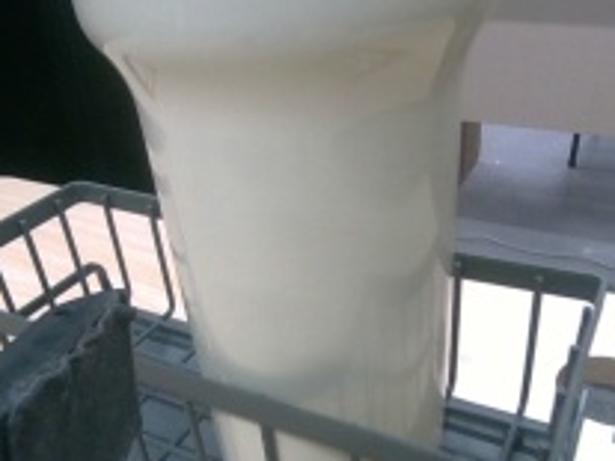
Straight-line distance, the surface at column 248, row 334 to the cream tumbler at column 301, row 221: three centimetres.
Of the surface at column 607, row 147 and the surface at column 408, row 444, nearest the camera position is the surface at column 408, row 444.
In the depth comparison of the cream tumbler at column 301, row 221 and the surface at column 571, row 49, the closer one is the cream tumbler at column 301, row 221.
Of the surface at column 319, row 1 and the surface at column 607, row 75, the camera is farther from the surface at column 607, row 75.
The 3D distance between the surface at column 408, row 444 and the surface at column 571, row 49 comes to one hundred forty-six centimetres.
Measured from the camera, the surface at column 126, row 19 is twelve centimetres away.
